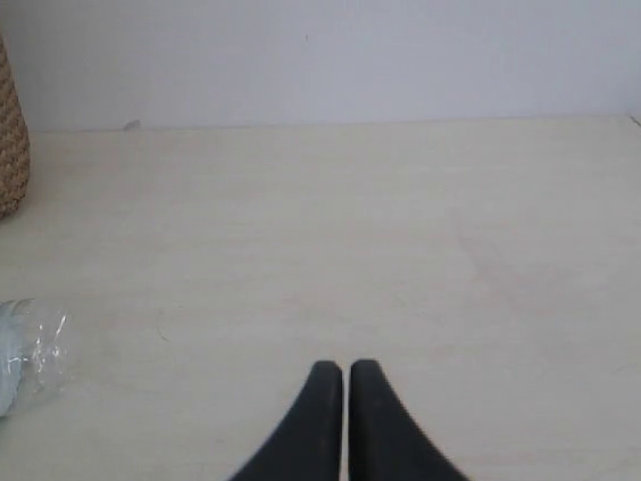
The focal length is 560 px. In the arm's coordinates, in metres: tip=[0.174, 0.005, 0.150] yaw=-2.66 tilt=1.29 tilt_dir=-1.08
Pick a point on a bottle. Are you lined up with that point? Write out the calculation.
Bottle: pixel (27, 326)
Spot straight below the gripper: below the picture
Gap right in the picture ~ -0.223 m
Gap up in the picture ~ 0.201 m
Picture right, in the arm's axes = (cos(yaw), sin(yaw)) = (cos(-2.66), sin(-2.66)) = (-0.886, -0.463)
Picture up, in the arm's axes = (-sin(yaw), cos(yaw)) = (0.463, -0.886)
Move = gap right * picture right + gap up * picture up = -0.223 * (-0.886, -0.463) + 0.201 * (0.463, -0.886) = (0.291, -0.075) m
Target = tip + move = (0.174, 0.005) + (0.291, -0.075) = (0.465, -0.070) m
Length of the move = sqrt(0.291**2 + (-0.075)**2) = 0.301 m
Lined up (within 0.02 m)? 0.301 >= 0.02, so no
